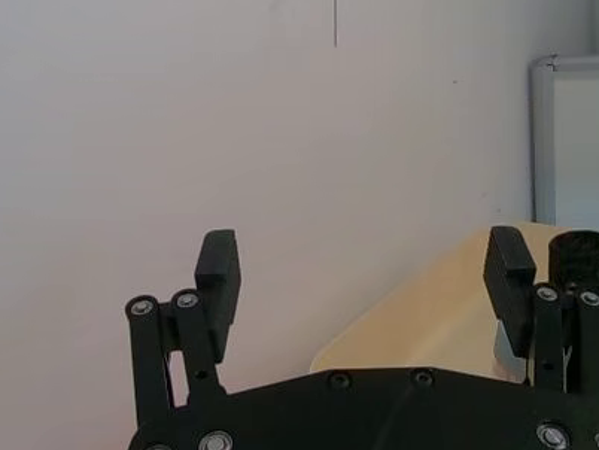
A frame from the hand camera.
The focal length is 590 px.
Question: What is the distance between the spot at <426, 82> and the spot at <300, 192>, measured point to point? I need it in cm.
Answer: approximately 23.9cm

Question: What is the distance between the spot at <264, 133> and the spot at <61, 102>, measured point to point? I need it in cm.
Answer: approximately 17.7cm

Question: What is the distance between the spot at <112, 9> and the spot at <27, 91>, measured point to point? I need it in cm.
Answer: approximately 7.7cm

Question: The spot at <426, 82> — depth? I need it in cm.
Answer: approximately 67.7cm

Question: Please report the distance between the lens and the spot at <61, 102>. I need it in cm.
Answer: approximately 37.2cm

